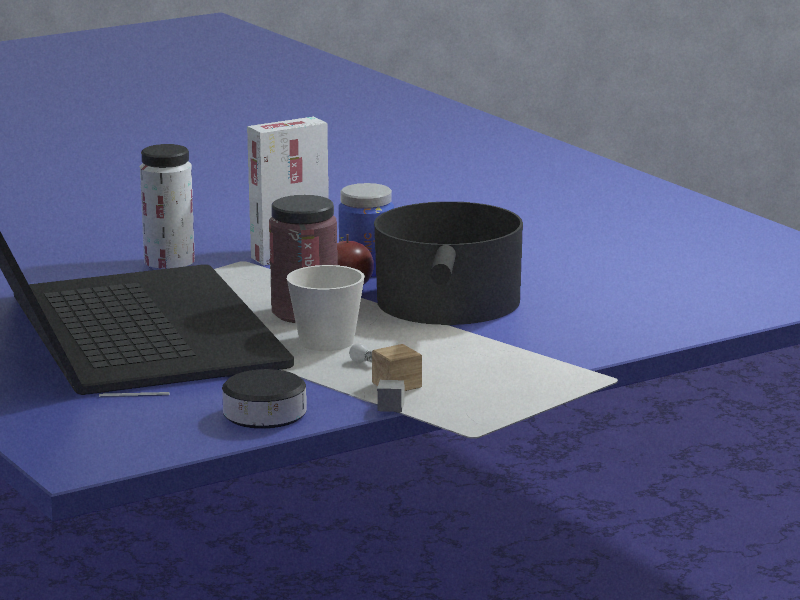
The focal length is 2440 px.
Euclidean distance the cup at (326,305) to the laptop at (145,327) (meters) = 0.2
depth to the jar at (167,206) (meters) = 2.9
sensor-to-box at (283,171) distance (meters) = 2.9
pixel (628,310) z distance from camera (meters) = 2.8
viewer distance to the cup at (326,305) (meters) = 2.6
